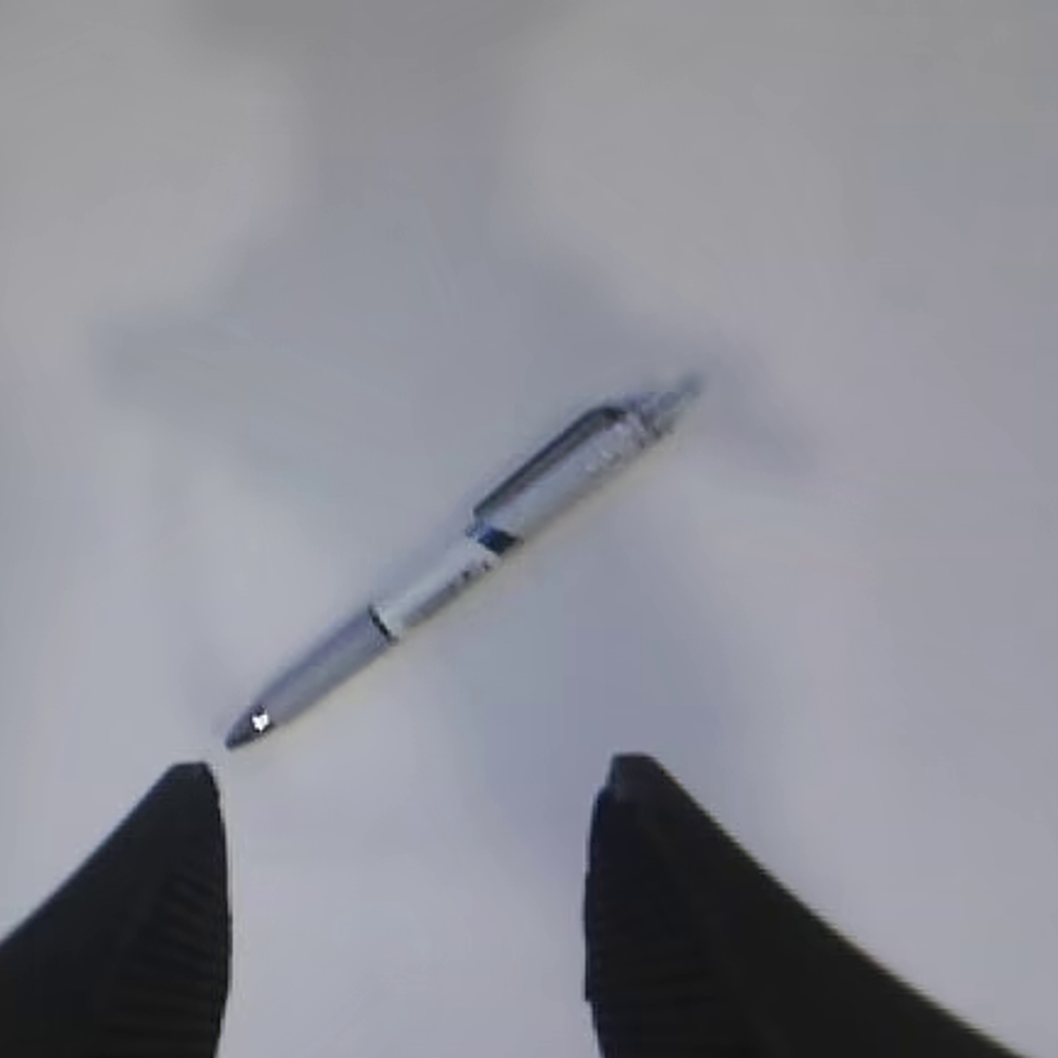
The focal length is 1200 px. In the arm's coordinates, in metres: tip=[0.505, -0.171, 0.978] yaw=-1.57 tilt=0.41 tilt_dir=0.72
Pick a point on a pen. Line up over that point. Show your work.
Pen: pixel (606, 439)
Where the gripper would land: (593, 555)
Gap right in the picture: about 0.003 m
Gap up in the picture: about 0.029 m
Picture right, in the arm's axes = (cos(yaw), sin(yaw)) = (cos(-1.57), sin(-1.57)) = (0.001, -1.000)
Picture up, in the arm's axes = (-sin(yaw), cos(yaw)) = (1.000, 0.001)
Move = gap right * picture right + gap up * picture up = 0.003 * (0.001, -1.000) + 0.029 * (1.000, 0.001) = (0.029, -0.003) m
Target = tip + move = (0.505, -0.171) + (0.029, -0.003) = (0.534, -0.174) m
Distance to move = sqrt(0.029^2 + (-0.003)^2) = 0.029 m
Already lined up (within 0.02 m)? 0.029 >= 0.02, so no
